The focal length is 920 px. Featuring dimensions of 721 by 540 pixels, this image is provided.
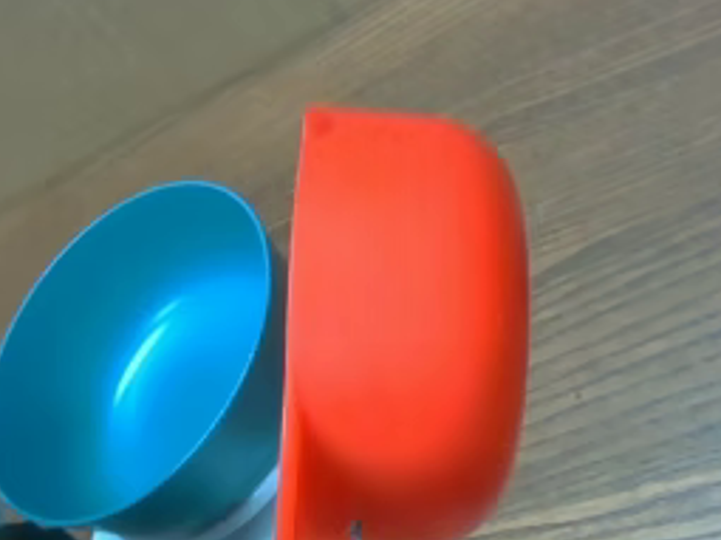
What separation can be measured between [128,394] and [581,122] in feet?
0.876

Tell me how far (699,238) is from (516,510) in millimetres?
138

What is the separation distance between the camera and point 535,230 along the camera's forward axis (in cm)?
44.6

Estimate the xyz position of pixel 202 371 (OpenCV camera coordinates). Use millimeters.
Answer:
(-80, 51, 455)

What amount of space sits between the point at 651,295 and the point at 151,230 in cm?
23.5

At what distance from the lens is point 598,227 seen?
0.428 meters

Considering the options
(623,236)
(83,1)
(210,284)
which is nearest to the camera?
(623,236)

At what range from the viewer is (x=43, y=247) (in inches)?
26.62

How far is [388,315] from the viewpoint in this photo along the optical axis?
0.311ft

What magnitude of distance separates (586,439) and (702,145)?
0.146 m

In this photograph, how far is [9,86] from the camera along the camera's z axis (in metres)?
0.648

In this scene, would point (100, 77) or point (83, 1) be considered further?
point (100, 77)

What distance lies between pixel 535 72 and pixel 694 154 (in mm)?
111

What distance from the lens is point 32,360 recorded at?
448 millimetres

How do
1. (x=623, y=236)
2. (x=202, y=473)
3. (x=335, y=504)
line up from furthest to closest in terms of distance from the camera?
1. (x=623, y=236)
2. (x=202, y=473)
3. (x=335, y=504)

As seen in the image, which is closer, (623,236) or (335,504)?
(335,504)

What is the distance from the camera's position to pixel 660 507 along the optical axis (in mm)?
346

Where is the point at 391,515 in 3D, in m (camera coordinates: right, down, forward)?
(0.003, 0.026, 0.097)

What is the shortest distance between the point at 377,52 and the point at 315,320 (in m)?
0.512

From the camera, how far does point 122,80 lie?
651 mm

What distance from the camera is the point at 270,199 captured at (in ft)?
1.842

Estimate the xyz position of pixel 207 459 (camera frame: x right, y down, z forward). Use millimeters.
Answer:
(-59, 72, 346)

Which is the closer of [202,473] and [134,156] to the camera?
[202,473]
